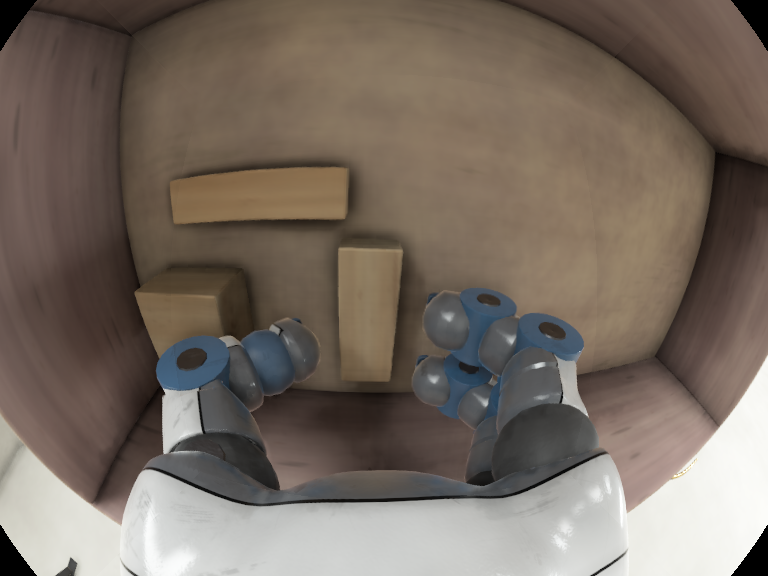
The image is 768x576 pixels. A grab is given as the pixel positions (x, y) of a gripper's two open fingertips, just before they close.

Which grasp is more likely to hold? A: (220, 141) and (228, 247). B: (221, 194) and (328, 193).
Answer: A

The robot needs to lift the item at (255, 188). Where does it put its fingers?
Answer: [[254, 143], [258, 241]]

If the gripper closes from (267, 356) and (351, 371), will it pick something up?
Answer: No

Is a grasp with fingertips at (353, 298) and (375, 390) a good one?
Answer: No

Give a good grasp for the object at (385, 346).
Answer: [[318, 310], [417, 313]]

